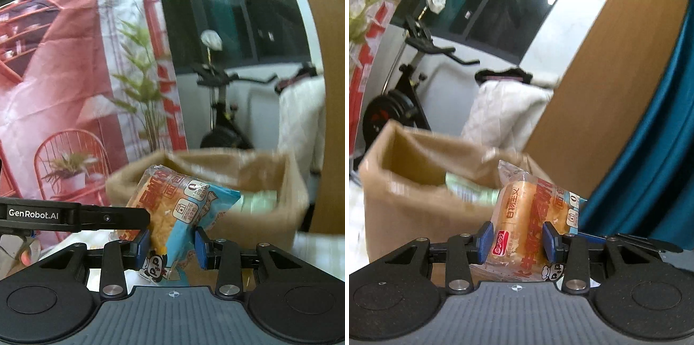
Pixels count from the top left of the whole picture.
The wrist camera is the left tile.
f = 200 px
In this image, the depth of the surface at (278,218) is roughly 7 inches.
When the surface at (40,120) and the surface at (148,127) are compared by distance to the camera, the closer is the surface at (40,120).
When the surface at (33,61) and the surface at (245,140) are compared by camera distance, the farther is the surface at (245,140).
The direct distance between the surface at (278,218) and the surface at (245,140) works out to 43 inches.
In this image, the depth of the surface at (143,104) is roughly 43 inches.
